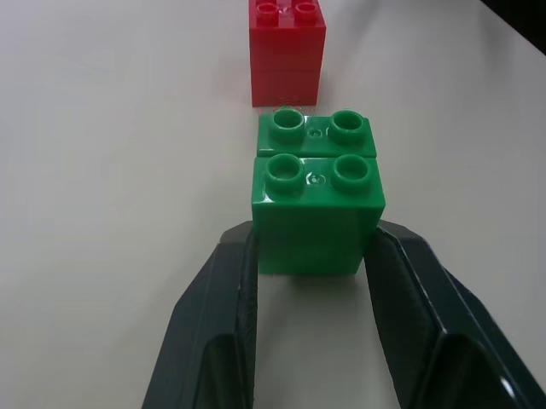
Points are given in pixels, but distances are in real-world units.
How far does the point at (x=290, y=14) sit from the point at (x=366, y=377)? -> About 5 in.
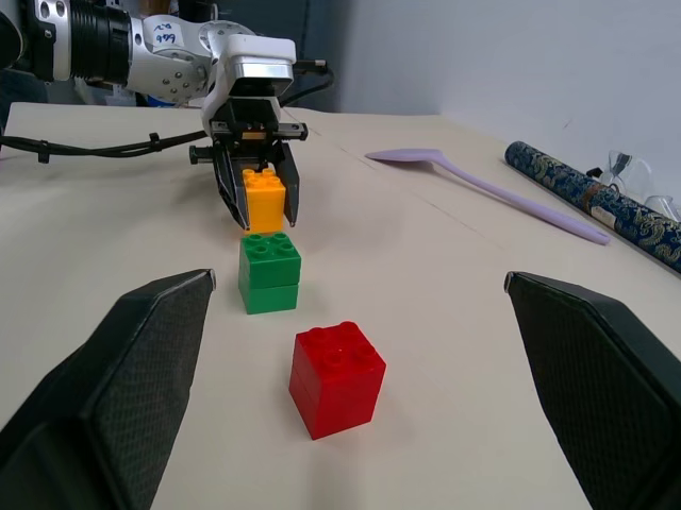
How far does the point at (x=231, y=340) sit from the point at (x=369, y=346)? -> About 3 in.
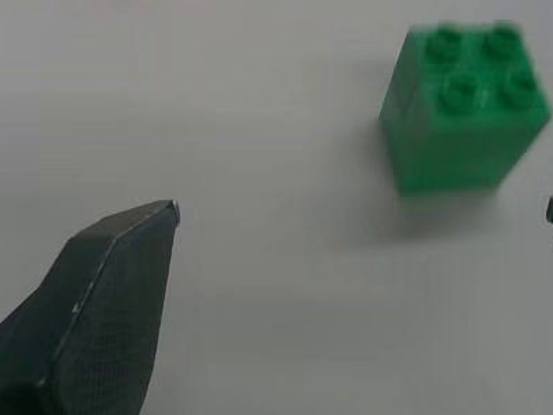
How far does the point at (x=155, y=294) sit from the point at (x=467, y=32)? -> About 4 in.
